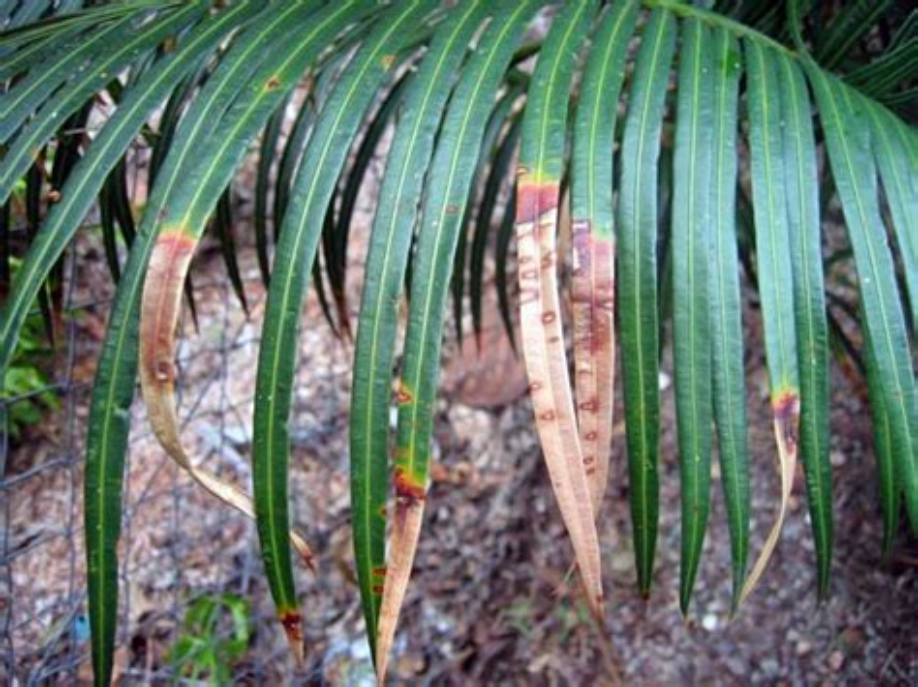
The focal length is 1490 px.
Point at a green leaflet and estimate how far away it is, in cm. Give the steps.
Location: (694, 298)
Endpoints: (682, 612), (694, 20)
Span in pixels = √((694 - 682)² + (612 - 20)²) = 592 px
True span ≈ 30.0 cm
Distance = focal length × true span / span in pixels = 1490 × 30.0 / 592 = 75.5 cm
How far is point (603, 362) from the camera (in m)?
0.725
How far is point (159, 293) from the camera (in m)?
0.709
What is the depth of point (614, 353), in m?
0.739
